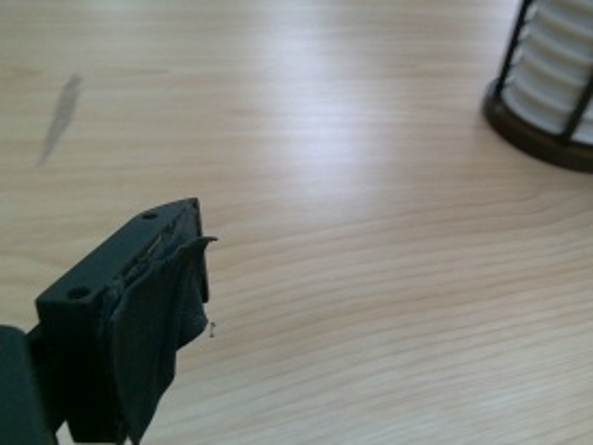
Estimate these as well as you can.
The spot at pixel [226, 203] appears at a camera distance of 22.0 cm.
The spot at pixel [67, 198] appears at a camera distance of 21.8 cm.
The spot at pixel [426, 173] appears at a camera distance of 24.4 cm.
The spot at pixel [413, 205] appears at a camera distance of 22.4 cm.
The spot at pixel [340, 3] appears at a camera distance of 43.5 cm.
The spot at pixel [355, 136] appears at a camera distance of 26.6 cm.
